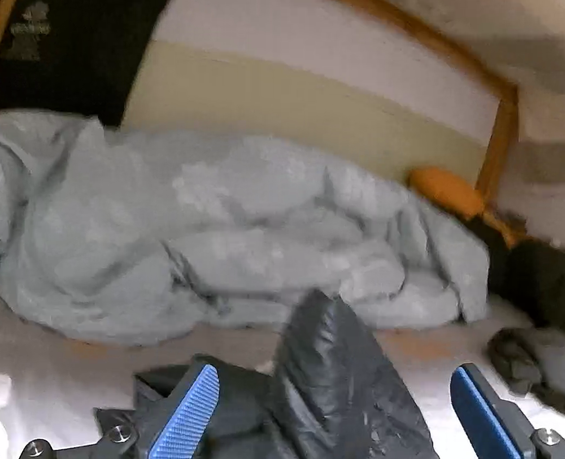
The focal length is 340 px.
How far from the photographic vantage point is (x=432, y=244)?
82.6 cm

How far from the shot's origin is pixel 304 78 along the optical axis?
1012mm

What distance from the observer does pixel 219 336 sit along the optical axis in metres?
0.507

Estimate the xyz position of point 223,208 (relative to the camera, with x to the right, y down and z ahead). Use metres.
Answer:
(-0.107, -0.039, 0.599)

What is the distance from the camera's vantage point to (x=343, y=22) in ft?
3.202

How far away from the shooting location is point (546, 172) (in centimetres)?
101.5

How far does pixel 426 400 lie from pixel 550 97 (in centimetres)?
134.4

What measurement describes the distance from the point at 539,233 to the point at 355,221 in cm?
93.9

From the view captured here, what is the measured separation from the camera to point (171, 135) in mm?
665

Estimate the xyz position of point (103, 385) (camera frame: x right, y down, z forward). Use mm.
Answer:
(-226, 177, 332)

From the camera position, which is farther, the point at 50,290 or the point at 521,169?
the point at 521,169

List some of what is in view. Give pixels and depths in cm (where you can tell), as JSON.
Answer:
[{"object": "orange cushion", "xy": [442, 189], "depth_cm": 110.2}, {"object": "rumpled pale grey duvet", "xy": [181, 238], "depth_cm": 52.2}, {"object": "white sheet", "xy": [7, 401]}, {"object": "black puffer jacket", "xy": [323, 456]}]

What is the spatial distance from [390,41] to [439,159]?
53.4cm

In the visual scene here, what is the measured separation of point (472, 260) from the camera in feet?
2.724

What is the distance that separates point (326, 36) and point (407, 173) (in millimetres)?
613

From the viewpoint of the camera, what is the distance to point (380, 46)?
3.411 ft

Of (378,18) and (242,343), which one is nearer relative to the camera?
(242,343)

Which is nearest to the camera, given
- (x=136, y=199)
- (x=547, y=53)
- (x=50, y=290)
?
(x=50, y=290)
